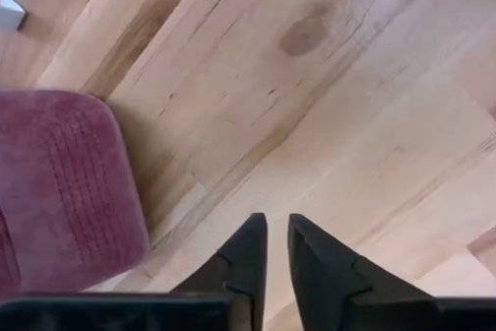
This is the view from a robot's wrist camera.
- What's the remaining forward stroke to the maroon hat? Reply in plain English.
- The maroon hat is 0.068m ahead.
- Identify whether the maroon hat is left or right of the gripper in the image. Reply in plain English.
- From what I can see, left.
